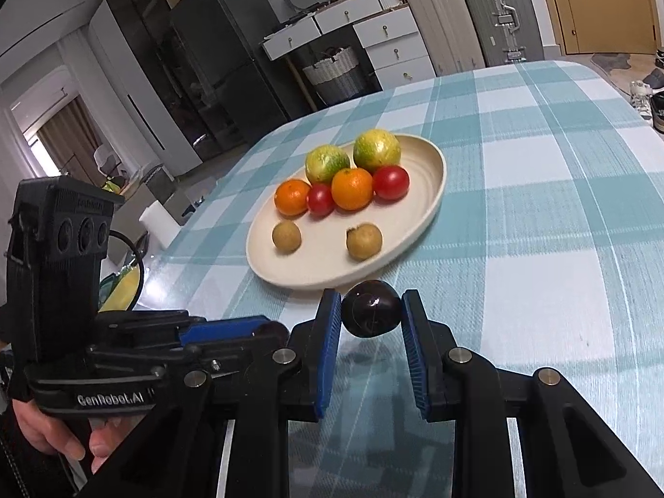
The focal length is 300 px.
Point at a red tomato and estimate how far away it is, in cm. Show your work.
Position in the image: (392, 179)
Edge pixels: (372, 182), (409, 182)
Size in the image = 409 - 372 = 37 px
True size ≈ 2.8 cm
Depth = focal length · true size / size in the image = 300 · 2.8 / 37 = 22.7 cm
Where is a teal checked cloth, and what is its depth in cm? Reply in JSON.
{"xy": [572, 249], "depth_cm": 14.3}
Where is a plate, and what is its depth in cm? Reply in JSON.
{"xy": [322, 263], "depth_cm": 22.2}
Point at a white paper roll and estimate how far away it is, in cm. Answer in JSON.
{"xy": [155, 217], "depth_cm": 54.9}
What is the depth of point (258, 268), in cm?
22.5
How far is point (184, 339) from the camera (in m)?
0.110
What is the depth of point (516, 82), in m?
0.341
